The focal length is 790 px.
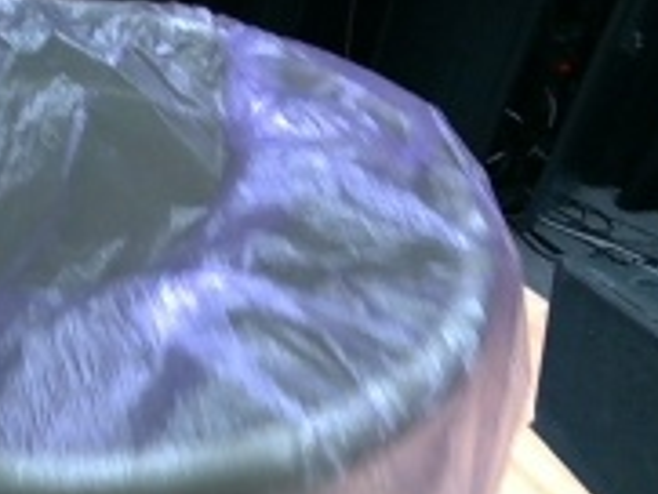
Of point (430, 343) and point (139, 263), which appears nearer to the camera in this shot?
point (430, 343)

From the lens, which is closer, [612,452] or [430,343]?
[612,452]

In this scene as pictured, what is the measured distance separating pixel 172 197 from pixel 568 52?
1631 millimetres

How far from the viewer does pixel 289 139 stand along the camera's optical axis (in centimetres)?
23.1

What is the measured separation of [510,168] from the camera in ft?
6.067

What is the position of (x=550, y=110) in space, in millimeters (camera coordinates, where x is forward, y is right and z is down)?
(1792, 464, -293)

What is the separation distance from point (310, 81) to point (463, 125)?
151.6 cm

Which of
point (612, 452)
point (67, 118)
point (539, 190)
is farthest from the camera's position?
point (539, 190)

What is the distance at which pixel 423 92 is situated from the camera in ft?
5.666

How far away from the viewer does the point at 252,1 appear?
161.3 centimetres

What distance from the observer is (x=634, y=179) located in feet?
7.248

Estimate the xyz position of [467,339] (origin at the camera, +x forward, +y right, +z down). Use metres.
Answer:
(0.167, 0.027, 0.019)

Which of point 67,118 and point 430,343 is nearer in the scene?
point 430,343

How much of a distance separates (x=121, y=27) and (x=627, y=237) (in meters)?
1.983

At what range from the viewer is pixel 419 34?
1.674 meters

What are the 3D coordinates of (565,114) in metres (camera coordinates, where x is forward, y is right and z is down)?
(1.689, 0.465, -0.268)

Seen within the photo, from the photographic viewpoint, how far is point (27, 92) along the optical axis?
253 millimetres

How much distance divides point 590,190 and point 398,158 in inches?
84.60

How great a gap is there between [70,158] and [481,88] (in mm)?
1507

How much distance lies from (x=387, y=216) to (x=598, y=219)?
6.706 ft

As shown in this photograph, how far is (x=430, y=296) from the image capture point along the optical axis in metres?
0.178

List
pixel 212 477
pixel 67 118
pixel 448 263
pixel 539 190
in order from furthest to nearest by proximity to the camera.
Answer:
pixel 539 190, pixel 67 118, pixel 448 263, pixel 212 477

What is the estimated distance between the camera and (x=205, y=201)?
26.4 centimetres
